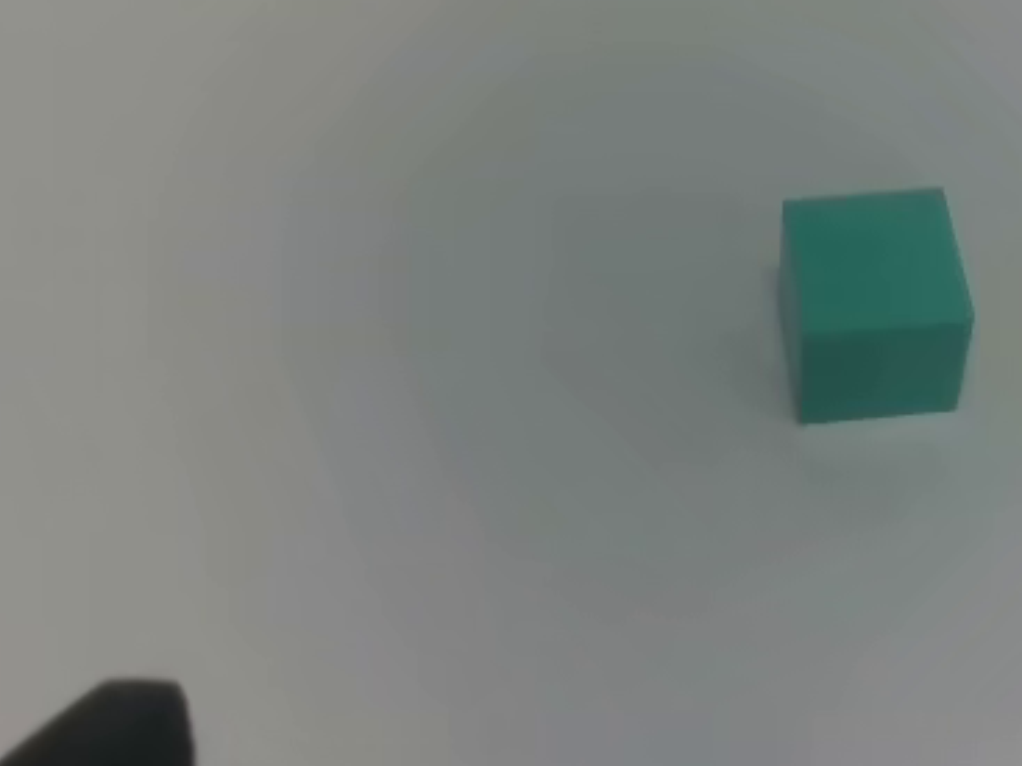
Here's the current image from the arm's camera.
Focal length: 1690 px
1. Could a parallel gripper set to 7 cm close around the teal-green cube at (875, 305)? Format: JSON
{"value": true}
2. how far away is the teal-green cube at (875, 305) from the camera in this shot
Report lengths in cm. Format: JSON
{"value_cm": 39.5}
